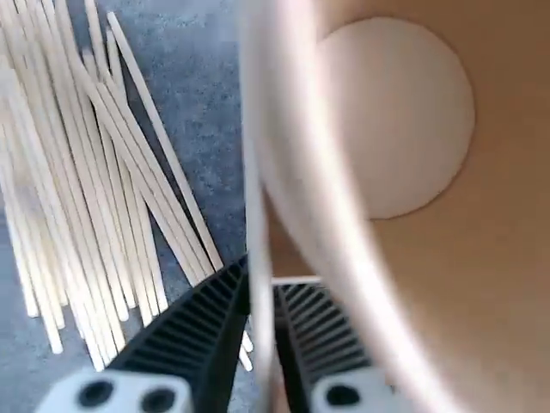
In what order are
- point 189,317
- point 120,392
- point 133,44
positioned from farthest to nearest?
point 133,44
point 189,317
point 120,392

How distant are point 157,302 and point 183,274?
0.02m

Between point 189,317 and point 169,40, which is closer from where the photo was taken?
point 189,317

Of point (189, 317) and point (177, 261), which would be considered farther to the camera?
point (177, 261)

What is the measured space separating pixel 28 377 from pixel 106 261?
0.295ft

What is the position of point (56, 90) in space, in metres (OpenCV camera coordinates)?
(-0.125, -0.066, 0.223)

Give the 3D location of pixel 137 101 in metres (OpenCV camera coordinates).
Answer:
(-0.080, -0.060, 0.225)

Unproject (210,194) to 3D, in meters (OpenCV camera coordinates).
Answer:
(-0.039, -0.006, 0.232)

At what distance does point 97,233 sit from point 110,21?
0.401ft

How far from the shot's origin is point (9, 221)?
22.7cm

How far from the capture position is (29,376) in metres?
0.24

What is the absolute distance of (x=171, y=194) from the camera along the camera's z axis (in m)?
0.23

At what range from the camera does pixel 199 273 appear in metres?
0.23

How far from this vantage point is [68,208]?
23.0 cm

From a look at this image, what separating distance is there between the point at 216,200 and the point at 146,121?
6.1 cm

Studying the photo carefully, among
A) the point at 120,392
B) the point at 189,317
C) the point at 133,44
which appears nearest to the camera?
the point at 120,392

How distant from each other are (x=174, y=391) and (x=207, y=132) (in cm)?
17.4

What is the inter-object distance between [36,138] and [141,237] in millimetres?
82

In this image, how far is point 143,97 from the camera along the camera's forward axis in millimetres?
225

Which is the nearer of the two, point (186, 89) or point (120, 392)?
point (120, 392)

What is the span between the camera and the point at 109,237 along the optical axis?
0.760ft

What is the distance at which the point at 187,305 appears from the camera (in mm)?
104

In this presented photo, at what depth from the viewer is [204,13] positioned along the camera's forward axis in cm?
22.2
